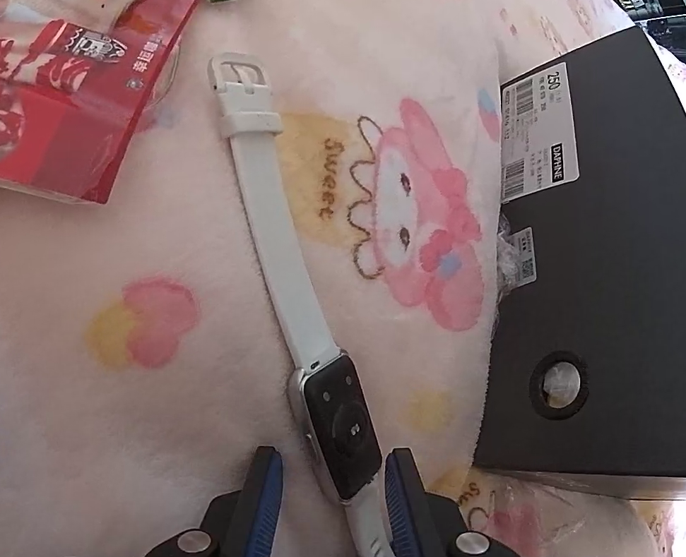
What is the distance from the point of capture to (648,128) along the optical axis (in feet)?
0.501

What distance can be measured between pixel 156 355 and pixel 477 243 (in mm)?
129

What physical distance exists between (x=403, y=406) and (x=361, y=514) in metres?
0.037

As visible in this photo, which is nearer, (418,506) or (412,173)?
(418,506)

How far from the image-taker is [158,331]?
0.089 m

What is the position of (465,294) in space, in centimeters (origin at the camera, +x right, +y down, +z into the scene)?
(4.6, 0.5, 16.0)

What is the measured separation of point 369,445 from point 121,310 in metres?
0.078

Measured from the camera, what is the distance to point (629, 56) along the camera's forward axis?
0.174m

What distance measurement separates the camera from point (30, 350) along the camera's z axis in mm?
69

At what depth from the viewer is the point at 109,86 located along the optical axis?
3.39 inches

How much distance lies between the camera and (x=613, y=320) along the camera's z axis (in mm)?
137

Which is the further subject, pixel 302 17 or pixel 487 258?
pixel 487 258

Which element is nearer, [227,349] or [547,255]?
[227,349]

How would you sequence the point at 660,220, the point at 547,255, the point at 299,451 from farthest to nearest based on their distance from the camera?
1. the point at 547,255
2. the point at 660,220
3. the point at 299,451

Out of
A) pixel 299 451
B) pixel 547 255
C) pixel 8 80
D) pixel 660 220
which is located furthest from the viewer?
pixel 547 255

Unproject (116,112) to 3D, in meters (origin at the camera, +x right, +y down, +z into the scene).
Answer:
(-0.051, -0.040, 0.085)

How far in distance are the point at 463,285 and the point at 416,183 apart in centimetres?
4.2

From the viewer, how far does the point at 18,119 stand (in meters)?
0.071

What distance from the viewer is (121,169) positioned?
0.092 meters

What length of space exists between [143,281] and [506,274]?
144mm

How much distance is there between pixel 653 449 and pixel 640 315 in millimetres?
48

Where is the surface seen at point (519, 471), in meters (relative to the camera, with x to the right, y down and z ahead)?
(0.069, 0.071, 0.144)

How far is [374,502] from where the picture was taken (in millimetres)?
119
